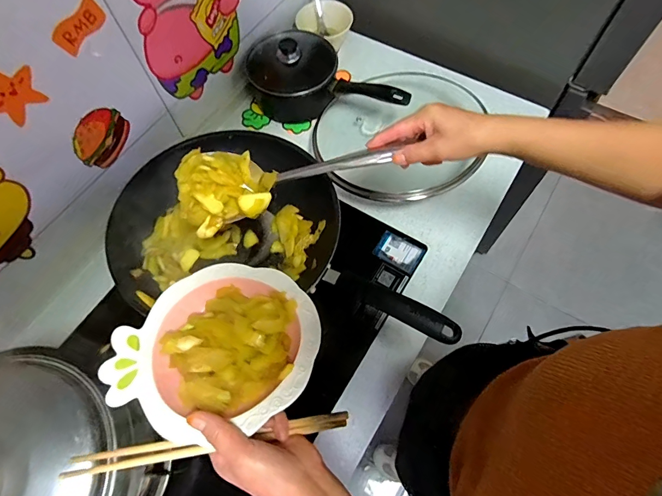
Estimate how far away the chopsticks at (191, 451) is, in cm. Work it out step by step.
Edges: (60, 475), (348, 420)
Actual size ~ 26.1 cm
Apparent size = sqrt((348 - 60)**2 + (475 - 420)**2) = 293 px
Focal length ~ 390 px
Distance = focal length * actual size / apparent size = 390 * 26.1 / 293 = 34.7 cm
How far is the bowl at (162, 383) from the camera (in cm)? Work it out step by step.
Edges: (98, 368), (313, 368)
Actual size ~ 21.3 cm
Apparent size = 313 - 98 = 215 px
Distance = focal length * actual size / apparent size = 390 * 21.3 / 215 = 38.6 cm
